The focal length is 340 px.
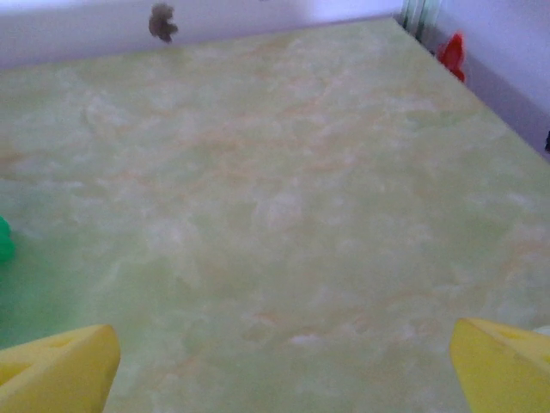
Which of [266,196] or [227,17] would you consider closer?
[266,196]

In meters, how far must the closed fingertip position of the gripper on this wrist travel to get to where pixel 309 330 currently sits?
0.09

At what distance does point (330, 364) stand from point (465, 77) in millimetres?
377

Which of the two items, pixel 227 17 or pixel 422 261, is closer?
pixel 422 261

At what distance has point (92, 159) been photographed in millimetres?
267

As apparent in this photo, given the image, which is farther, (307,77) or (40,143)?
(307,77)

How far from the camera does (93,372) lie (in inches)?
3.29

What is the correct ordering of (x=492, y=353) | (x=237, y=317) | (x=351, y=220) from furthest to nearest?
(x=351, y=220)
(x=237, y=317)
(x=492, y=353)

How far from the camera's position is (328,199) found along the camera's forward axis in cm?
23.0

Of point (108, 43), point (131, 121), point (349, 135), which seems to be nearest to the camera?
point (349, 135)

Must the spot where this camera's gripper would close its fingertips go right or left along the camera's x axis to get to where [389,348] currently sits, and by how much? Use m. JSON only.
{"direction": "right", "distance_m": 0.054}

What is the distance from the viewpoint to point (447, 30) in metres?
0.41

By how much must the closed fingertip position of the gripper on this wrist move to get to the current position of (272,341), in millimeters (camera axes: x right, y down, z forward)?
(-4, 32, 77)

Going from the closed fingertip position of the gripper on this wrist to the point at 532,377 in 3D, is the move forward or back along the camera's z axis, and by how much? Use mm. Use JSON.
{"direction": "back", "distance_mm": 28}

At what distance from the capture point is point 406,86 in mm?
319

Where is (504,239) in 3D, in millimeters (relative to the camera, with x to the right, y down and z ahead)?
(139, 20, 204)

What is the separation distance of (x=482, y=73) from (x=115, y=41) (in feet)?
1.37

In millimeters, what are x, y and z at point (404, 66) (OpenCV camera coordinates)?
(131, -145, 343)

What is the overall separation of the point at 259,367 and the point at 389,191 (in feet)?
0.47

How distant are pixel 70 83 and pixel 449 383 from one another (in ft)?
1.35

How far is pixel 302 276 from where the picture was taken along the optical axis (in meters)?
0.19

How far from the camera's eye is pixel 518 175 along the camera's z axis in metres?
0.24

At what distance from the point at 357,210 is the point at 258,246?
71mm

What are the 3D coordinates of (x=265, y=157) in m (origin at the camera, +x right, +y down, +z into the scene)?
(-0.010, -0.038, 0.260)

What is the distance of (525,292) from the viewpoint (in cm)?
18.1

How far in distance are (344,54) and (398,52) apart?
59mm

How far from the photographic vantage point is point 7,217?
0.756 feet
